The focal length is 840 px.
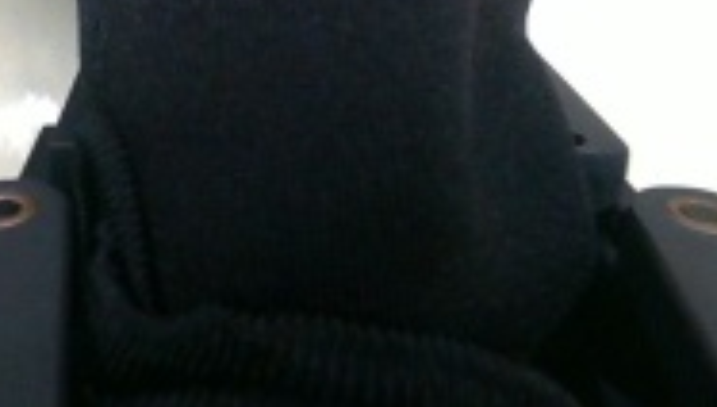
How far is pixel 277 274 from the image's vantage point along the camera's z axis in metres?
0.072

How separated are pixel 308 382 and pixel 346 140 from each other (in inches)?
0.78

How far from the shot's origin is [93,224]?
0.078m

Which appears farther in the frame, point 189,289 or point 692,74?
point 692,74

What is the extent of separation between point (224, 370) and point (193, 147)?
19 millimetres

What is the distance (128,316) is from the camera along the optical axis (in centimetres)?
7.0

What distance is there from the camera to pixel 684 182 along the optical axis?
0.151m

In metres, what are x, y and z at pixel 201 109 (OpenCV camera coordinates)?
(-0.014, -0.008, 0.072)

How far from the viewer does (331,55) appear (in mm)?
70

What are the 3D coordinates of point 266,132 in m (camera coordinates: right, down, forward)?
(-0.008, -0.006, 0.071)

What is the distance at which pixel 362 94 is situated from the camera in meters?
0.071

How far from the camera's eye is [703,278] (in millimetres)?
73

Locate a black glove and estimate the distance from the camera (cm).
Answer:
[308,5], 7.0 cm

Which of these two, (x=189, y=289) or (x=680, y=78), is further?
(x=680, y=78)

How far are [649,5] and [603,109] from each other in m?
0.021

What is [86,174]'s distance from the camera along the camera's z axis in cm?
7.9
